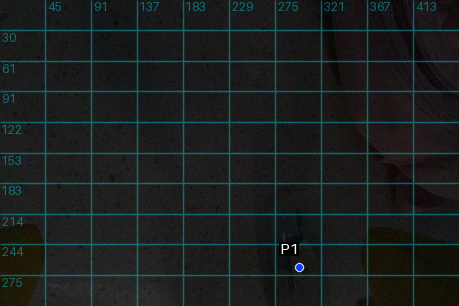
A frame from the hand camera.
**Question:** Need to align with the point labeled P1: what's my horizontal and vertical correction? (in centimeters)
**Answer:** right 7.4 cm / down 13.0 cm

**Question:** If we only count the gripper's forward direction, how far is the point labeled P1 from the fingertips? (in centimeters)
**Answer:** approximately 9.9 cm

